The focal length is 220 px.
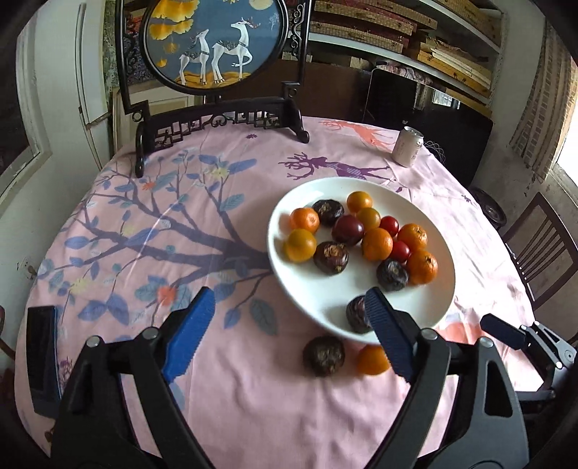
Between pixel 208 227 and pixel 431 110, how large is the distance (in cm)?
130.9

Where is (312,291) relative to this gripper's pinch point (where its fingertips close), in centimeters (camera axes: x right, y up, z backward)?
(2.5, -3.1, -9.8)

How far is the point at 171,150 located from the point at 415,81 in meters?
1.197

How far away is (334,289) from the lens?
0.235 metres

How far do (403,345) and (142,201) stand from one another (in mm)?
390

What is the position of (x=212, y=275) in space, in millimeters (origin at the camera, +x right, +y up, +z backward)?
(-88, -53, -239)

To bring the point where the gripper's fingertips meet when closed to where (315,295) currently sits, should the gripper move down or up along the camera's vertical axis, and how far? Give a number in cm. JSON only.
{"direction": "down", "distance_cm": 3.5}

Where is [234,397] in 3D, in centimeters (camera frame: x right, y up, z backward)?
(-4.9, -15.2, -15.3)

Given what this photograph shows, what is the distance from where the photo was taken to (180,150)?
41.6 centimetres

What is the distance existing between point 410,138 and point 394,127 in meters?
0.770

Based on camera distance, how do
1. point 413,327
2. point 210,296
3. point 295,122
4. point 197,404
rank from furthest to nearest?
point 295,122 > point 197,404 > point 210,296 > point 413,327

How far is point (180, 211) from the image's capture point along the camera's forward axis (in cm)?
30.4

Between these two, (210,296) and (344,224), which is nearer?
(210,296)

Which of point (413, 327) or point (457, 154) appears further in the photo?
point (457, 154)

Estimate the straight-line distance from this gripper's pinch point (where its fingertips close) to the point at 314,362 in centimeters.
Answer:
9.3

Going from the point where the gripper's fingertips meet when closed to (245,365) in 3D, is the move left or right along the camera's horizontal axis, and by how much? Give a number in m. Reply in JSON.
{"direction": "left", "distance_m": 0.041}

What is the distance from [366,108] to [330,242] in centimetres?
105.2

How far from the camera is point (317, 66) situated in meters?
0.903

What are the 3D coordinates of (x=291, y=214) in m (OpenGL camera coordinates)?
(0.003, 0.018, -0.272)

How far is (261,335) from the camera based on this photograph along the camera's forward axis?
0.200 meters

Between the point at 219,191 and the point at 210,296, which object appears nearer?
the point at 210,296

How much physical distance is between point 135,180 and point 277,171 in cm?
28.3

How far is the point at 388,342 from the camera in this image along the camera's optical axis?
0.272 feet

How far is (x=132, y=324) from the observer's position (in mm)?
181

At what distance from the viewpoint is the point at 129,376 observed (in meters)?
0.141

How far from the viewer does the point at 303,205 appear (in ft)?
0.998

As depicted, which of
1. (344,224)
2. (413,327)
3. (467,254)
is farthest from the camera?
(467,254)
